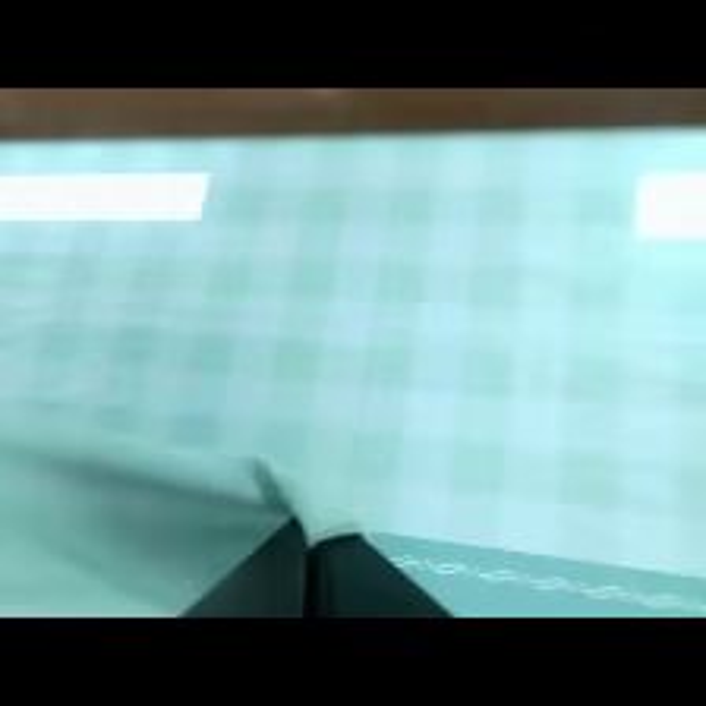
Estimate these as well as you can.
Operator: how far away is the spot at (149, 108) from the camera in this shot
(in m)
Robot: about 0.785 m
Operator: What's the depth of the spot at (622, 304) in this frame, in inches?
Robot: about 23.1 in
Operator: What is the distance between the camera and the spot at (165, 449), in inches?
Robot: about 24.9 in
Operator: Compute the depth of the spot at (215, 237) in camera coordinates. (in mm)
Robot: about 709 mm
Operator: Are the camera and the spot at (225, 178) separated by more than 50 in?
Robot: no
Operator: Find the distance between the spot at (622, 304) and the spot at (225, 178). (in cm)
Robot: about 39.5 cm
